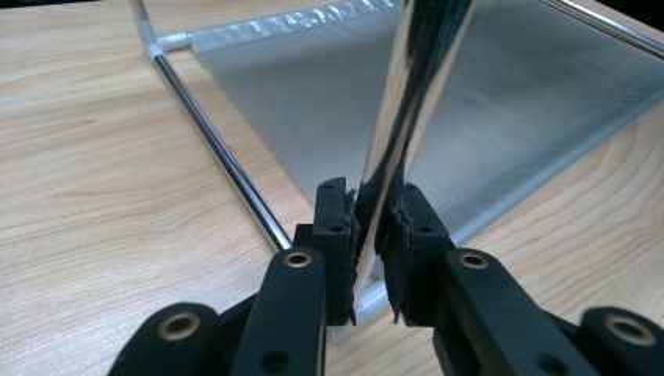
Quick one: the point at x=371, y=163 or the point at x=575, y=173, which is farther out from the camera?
point at x=575, y=173
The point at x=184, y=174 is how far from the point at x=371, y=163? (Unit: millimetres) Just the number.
154
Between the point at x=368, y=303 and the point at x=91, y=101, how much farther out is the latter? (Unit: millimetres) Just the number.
69
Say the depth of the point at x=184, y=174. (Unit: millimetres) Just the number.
200
